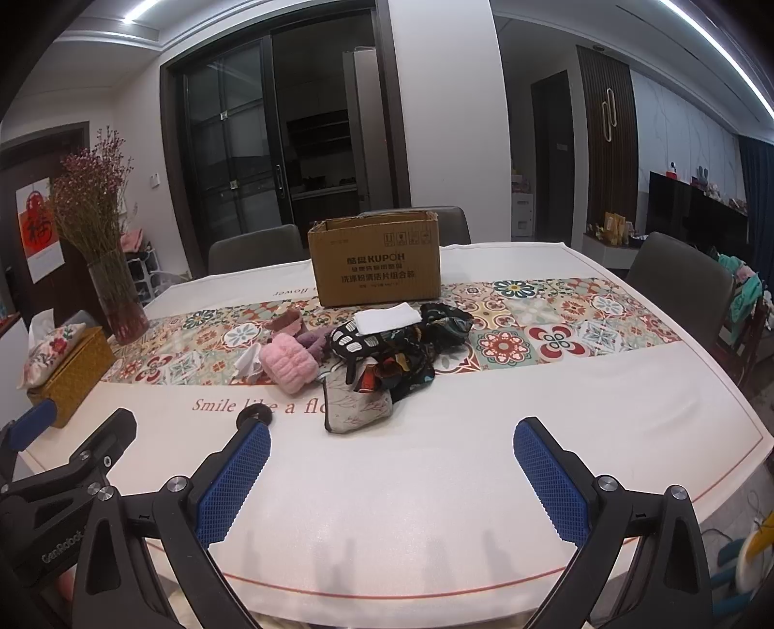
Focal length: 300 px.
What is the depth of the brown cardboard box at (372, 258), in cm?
54.3
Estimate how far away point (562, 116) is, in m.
2.21
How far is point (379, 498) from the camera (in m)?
0.24
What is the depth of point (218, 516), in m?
0.06
